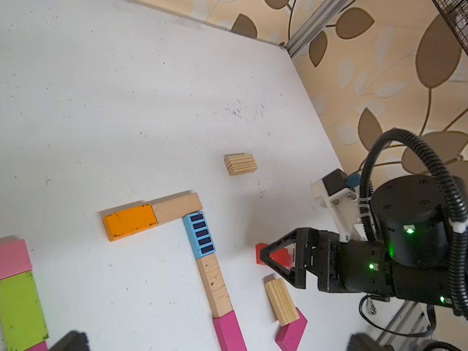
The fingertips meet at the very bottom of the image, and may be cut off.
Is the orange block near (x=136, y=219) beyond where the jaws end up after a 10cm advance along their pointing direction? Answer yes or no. yes
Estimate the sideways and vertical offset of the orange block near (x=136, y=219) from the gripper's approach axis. To line the gripper up with the orange block near (x=136, y=219) in its own frame, it should move 10.0cm left and 8.3cm down.
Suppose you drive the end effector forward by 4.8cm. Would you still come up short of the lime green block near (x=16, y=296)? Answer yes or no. yes
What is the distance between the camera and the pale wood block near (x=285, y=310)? From the viewpoint of this photo, the pale wood block near (x=285, y=310) is 39.2cm away.
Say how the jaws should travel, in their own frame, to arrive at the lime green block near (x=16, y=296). In the gripper frame, the offset from the fingertips to the lime green block near (x=16, y=296) is 17.9cm left, 9.3cm down and 11.0cm forward.
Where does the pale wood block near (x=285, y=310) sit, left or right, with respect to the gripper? Horizontally, the pale wood block near (x=285, y=310) is offset from the gripper to the right.
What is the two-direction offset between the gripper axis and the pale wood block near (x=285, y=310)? To line the gripper up with the pale wood block near (x=285, y=310) in its own frame, it should move 9.7cm right and 23.2cm down.
